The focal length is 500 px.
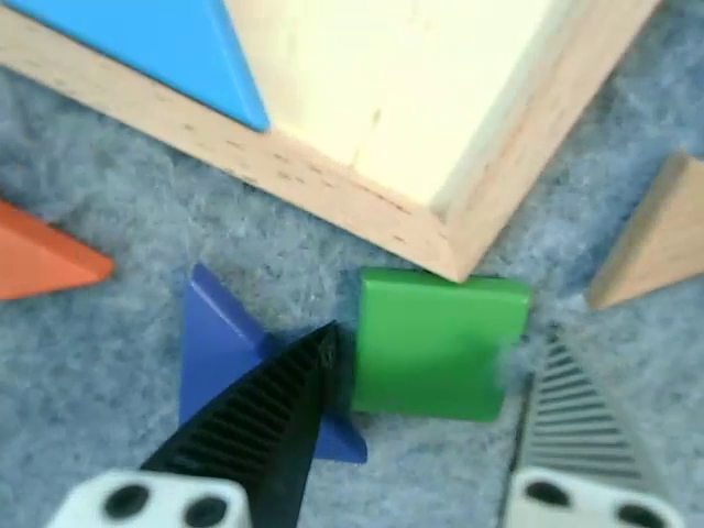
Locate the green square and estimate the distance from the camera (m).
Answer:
[436,341], 0.107 m

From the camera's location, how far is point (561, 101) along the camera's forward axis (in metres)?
0.086

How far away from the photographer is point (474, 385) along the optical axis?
0.111m

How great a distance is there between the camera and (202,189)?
10.5 centimetres

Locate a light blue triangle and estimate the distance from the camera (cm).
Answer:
(155, 39), 8.4 cm

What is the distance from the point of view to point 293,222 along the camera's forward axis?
10.7 centimetres

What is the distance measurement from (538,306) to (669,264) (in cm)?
2.7

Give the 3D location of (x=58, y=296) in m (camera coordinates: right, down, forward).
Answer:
(-0.069, 0.007, 0.118)

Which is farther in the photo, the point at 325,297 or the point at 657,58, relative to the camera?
the point at 325,297

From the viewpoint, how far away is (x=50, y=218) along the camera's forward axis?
0.109 meters

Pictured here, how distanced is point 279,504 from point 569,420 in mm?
53

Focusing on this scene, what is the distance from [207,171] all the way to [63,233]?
0.036 m

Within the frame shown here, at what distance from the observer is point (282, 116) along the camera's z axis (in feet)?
0.312

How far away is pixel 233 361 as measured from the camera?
0.113 meters

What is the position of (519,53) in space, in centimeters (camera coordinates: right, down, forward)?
(3.0, -3.7, 8.8)

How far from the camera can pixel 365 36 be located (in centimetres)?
8.8

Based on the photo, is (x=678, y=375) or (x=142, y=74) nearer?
(x=142, y=74)
